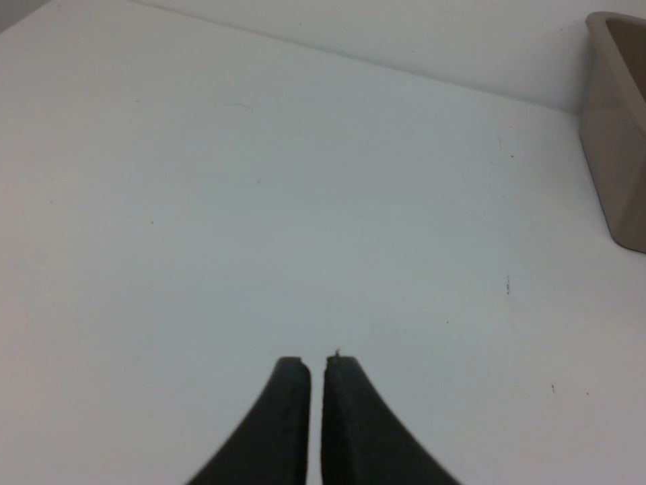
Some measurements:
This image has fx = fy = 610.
Depth reading at the point at x=616, y=48 in cm? Leave out the unit.
Answer:
44.9
How far is the point at x=322, y=315 from me, looking through this camera in cm? Leave out the unit.
Answer:
32.2
Range to the point at x=180, y=435 in cm? Leave out the unit.
Answer:
25.5
What's the distance between the point at x=322, y=315 and the point at x=394, y=46 in cm? Leave out the unit.
Answer:
31.8
In this picture, how far from the camera is the point at x=346, y=393 in cm? Leave out the unit.
Answer:
9.8
If you stretched a string from the point at x=616, y=48 straight to the point at x=73, y=440, how long would it be in cm? Leave out the unit.
Answer:
43.5
